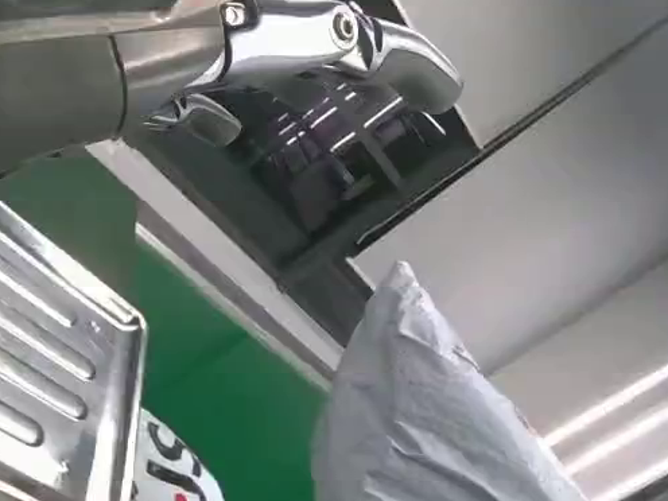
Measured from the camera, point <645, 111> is 2.88 m away.
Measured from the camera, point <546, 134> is 2.87 m away.
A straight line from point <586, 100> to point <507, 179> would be 0.52 m long.
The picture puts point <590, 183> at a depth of 3.01 m.
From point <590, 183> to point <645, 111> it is 0.43 m.
